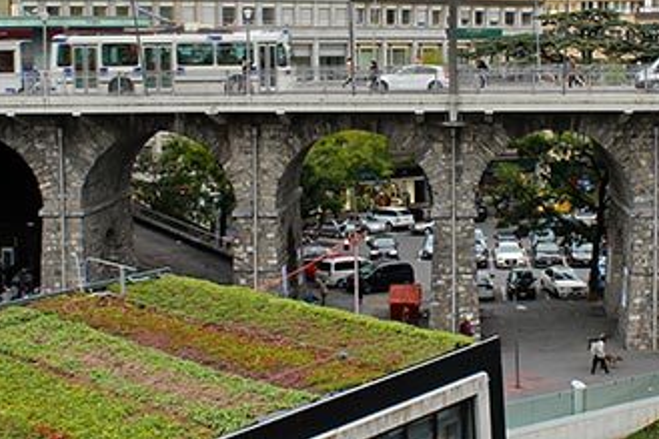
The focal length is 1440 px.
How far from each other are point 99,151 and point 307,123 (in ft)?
26.2

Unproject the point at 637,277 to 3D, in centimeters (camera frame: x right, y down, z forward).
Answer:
(1049, 198, 4859)

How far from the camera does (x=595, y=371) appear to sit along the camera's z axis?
46.0m

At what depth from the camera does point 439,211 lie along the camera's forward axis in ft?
161

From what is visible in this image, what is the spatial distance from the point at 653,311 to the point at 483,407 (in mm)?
25766

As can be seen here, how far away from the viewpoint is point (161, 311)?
29.0 m

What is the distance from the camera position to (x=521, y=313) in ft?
183

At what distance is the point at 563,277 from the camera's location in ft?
205

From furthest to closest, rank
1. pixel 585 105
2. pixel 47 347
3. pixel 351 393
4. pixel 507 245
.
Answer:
pixel 507 245 → pixel 585 105 → pixel 47 347 → pixel 351 393

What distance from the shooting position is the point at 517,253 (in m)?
70.2

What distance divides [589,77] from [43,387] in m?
29.0

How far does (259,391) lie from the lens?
23.0 meters

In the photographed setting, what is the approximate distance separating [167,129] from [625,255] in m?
16.8

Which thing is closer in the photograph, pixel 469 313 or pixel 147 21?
pixel 469 313

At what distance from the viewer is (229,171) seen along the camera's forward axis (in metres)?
50.9

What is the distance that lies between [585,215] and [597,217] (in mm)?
13892

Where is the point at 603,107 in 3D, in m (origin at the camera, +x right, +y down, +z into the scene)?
(9.06, -3.70, 47.15)

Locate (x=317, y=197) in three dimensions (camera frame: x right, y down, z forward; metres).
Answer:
(-0.63, -1.17, 76.32)

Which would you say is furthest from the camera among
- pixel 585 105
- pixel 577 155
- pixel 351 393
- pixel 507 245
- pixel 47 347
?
pixel 507 245

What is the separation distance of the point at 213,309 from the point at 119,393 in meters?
5.73

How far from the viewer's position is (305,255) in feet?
217

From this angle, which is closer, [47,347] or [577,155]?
[47,347]
